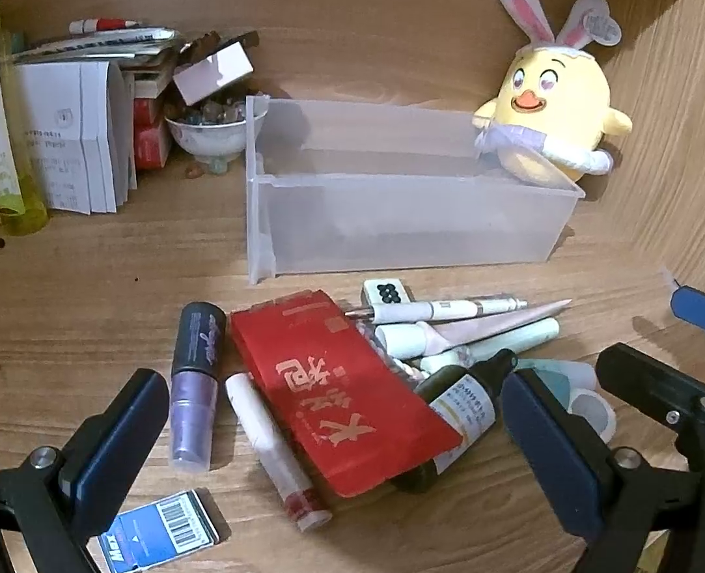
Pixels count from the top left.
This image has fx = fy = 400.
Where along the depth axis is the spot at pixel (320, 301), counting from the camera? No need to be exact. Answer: 22 centimetres
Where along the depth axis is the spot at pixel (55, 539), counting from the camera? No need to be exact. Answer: 4 centimetres
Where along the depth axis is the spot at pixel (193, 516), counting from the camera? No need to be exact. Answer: 14 centimetres
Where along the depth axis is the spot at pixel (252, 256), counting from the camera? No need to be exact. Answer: 25 centimetres
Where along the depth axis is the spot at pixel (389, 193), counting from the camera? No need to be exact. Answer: 24 centimetres
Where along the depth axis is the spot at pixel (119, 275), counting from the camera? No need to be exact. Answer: 25 centimetres
